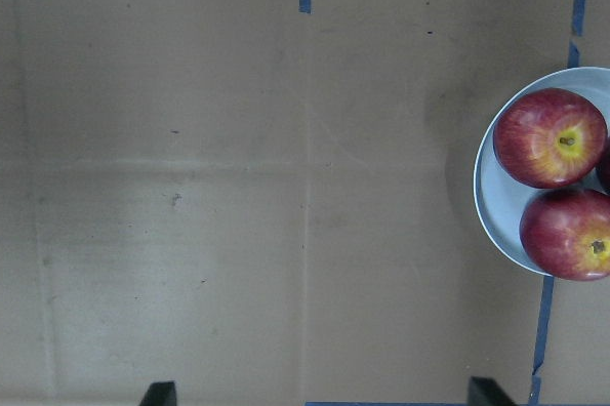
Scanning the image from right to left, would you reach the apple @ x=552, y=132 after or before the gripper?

before

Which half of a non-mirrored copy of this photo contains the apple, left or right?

right

